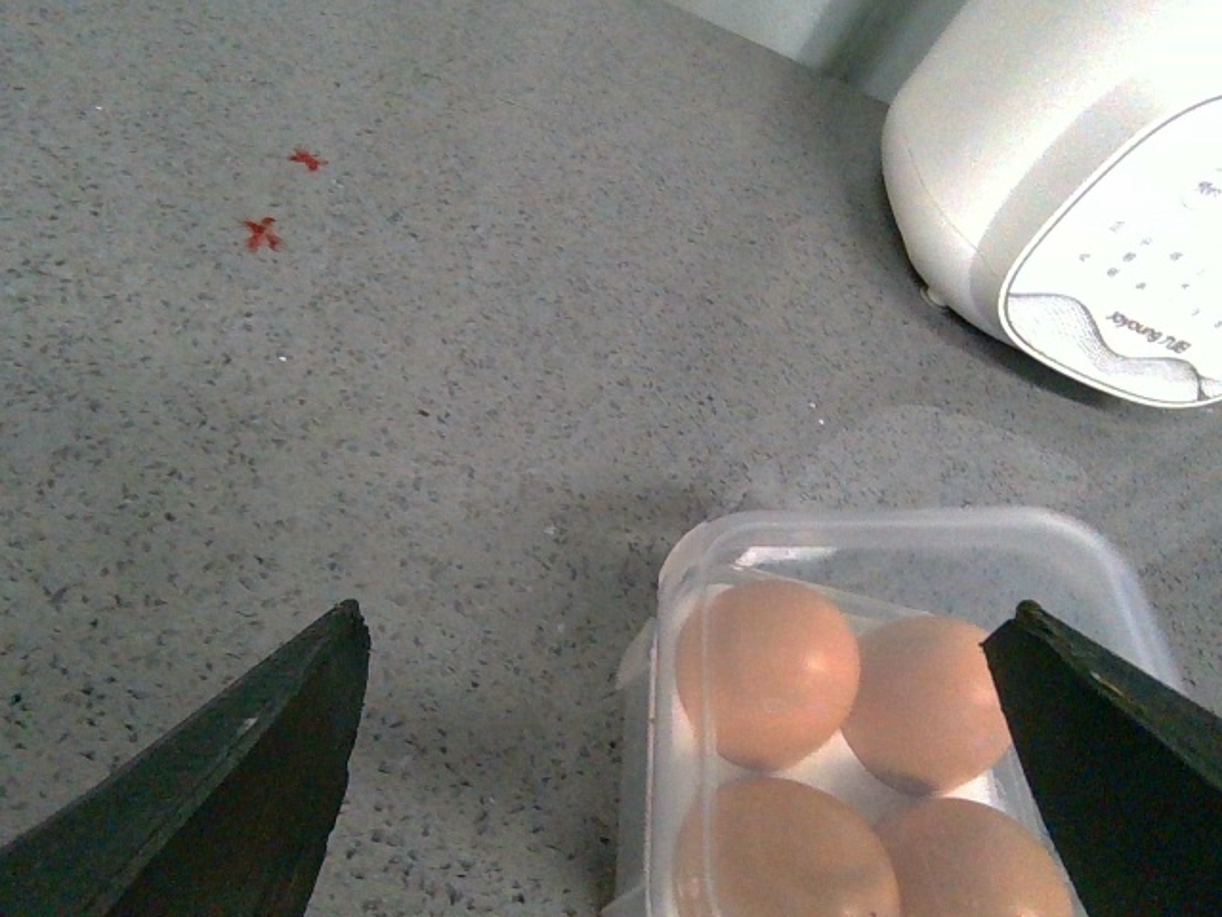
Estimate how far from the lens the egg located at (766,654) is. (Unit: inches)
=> 6 inches
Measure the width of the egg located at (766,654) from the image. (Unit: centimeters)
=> 4 centimeters
